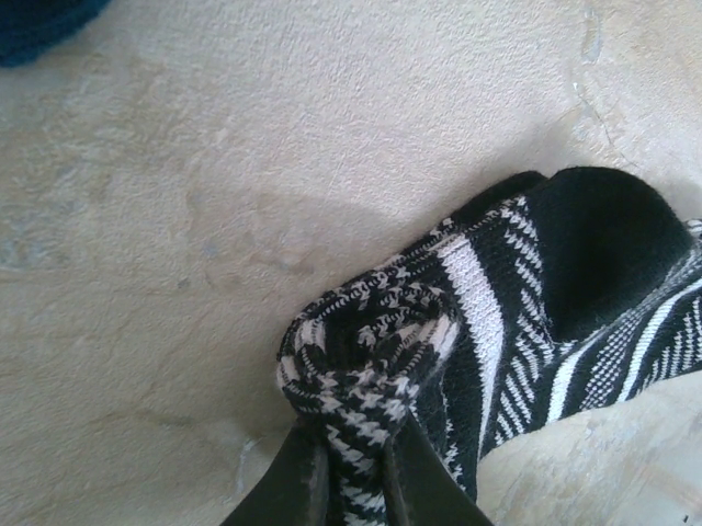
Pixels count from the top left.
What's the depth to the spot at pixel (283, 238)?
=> approx. 8.9 cm
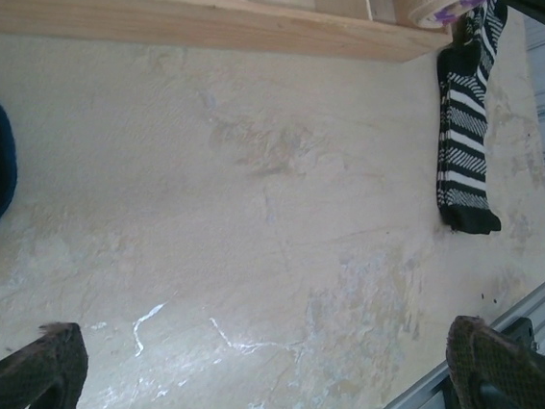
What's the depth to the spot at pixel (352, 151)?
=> approx. 31.5 cm
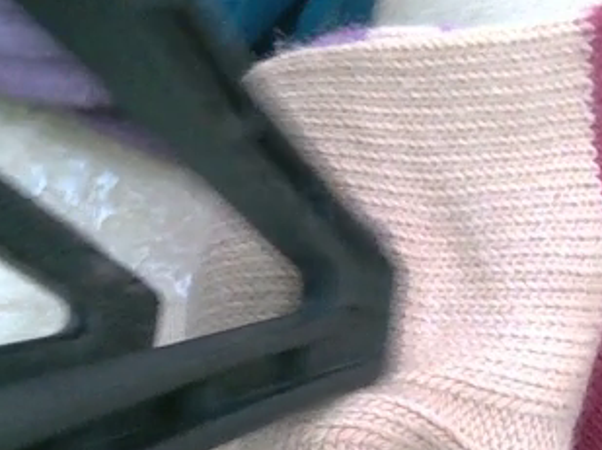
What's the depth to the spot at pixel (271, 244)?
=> approx. 8.5 cm
